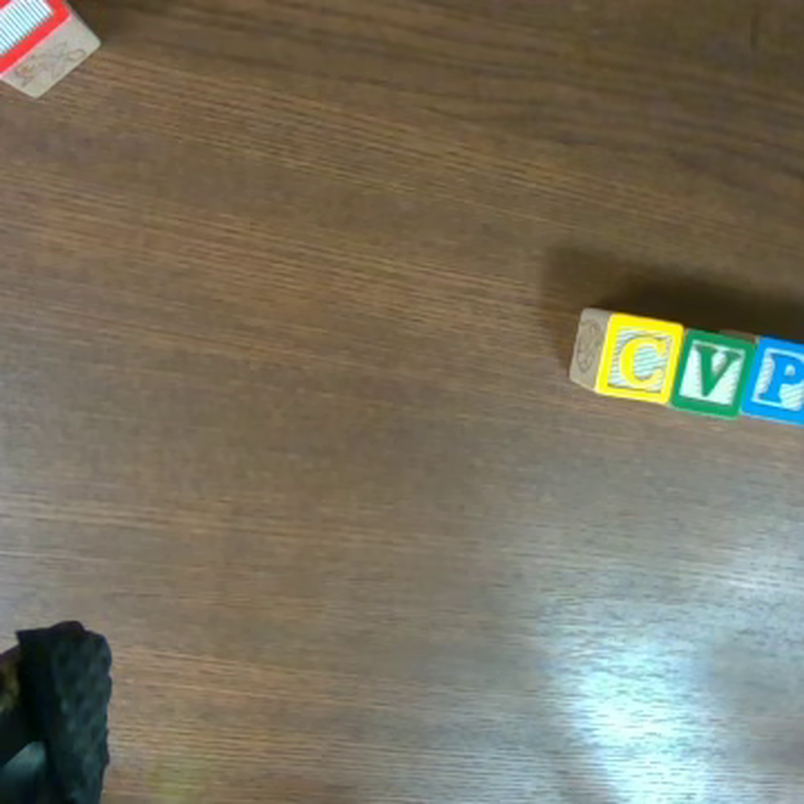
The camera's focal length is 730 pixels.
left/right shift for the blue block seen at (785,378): 12 centimeters to the right.
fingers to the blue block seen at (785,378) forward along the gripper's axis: 18 centimeters.
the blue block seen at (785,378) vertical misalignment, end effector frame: 4 centimeters down.
